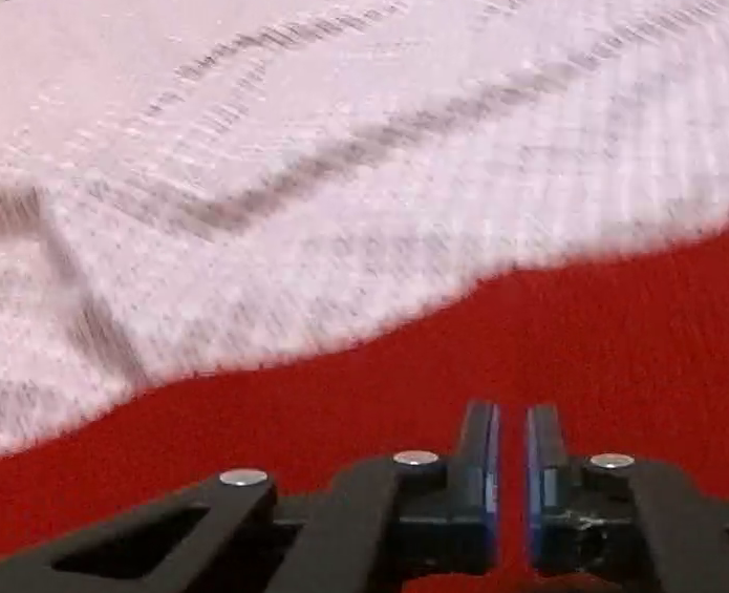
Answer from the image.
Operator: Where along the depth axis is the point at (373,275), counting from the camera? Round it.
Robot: It's roughly 30 centimeters from the lens.
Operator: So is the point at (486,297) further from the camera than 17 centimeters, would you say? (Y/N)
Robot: Y
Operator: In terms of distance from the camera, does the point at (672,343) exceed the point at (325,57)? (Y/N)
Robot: N
